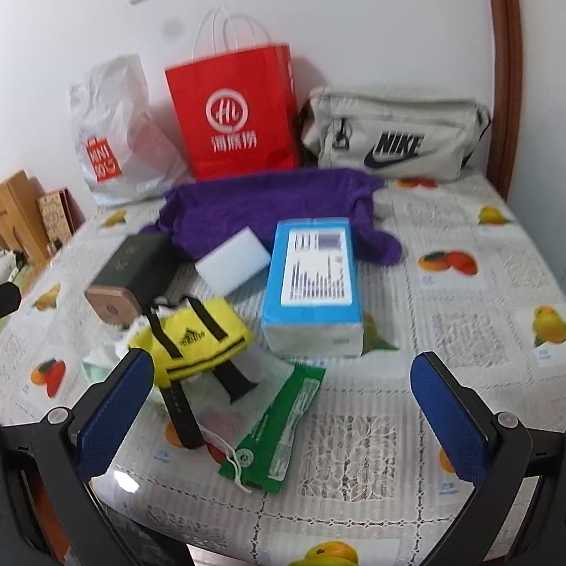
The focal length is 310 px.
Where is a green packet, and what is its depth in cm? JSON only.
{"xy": [265, 449], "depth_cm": 22.0}
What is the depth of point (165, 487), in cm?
19.8
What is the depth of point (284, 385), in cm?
26.0
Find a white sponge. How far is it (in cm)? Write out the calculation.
Position in the image: (240, 257)
Opposite edges: (206, 282), (260, 243)
Size in the image = √((260 − 206)² + (282 − 243)²) = 67 px
Physical size ≈ 7.9 cm
Distance = focal length × physical size / size in the image = 310 × 7.9 / 67 = 36.6 cm
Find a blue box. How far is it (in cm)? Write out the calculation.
Position in the image: (312, 306)
Opposite edges: (266, 287), (357, 287)
Size in the image = 357 − 266 = 91 px
Physical size ≈ 8.6 cm
Distance = focal length × physical size / size in the image = 310 × 8.6 / 91 = 29.3 cm
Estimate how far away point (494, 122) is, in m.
0.549
